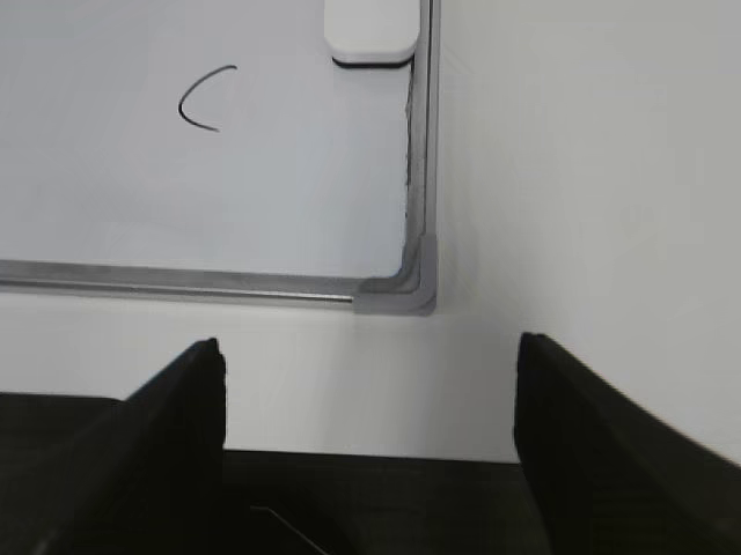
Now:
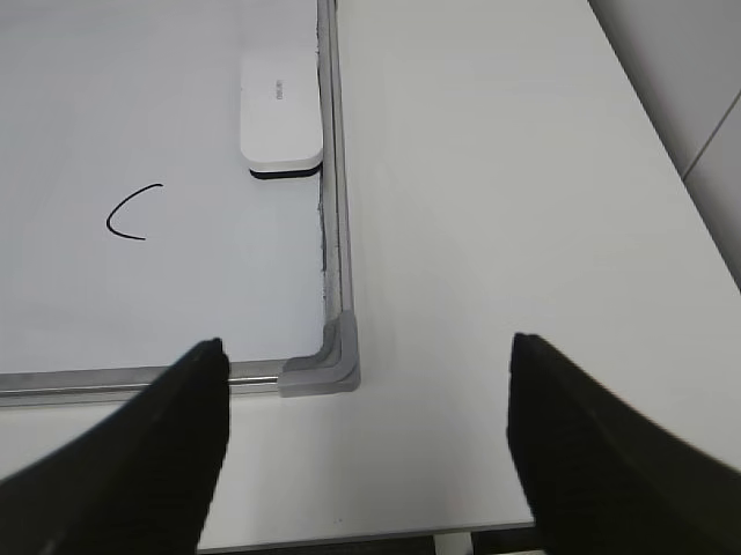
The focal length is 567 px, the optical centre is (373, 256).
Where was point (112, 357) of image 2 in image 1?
[188, 257]
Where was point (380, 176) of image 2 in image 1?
[477, 73]
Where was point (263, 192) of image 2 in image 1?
[346, 85]
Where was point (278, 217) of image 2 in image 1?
[360, 117]
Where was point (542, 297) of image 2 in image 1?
[648, 235]
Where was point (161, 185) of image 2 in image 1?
[236, 68]
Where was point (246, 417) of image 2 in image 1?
[318, 333]
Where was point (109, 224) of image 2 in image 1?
[181, 110]
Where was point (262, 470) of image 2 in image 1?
[332, 387]
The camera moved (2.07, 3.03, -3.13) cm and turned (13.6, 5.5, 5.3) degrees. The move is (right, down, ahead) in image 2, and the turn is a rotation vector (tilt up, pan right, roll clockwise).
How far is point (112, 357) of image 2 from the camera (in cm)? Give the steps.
Same point in image 1: (188, 257)
Lens distortion: small
With the camera's turn undone = (188, 257) rotated by (-13.6, -5.5, -5.3) degrees = (125, 418)
Shift in y = 418 − 357 = 61 px
Pixels from centre = 418 − 256 = 162 px
Depth = (focal length × move down − pixels from centre × move ahead) / shift = (567 × 3.03 − 162 × (-3.13)) / 61 = (1718.01 − (-507.06)) / 61 = 2225.07 / 61 = 36.5 cm
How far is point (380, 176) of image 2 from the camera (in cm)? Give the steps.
Same point in image 1: (477, 73)
Lens distortion: small
With the camera's turn undone = (477, 73) rotated by (-13.6, -5.5, -5.3) degrees = (408, 209)
Shift in y = 209 − 176 = 33 px
Pixels from centre = 209 − 256 = -47 px
Depth = (focal length × move down − pixels from centre × move ahead) / shift = (567 × 3.03 − (-47) × (-3.13)) / 33 = (1718.01 − 147.11) / 33 = 1570.9 / 33 = 47.6 cm
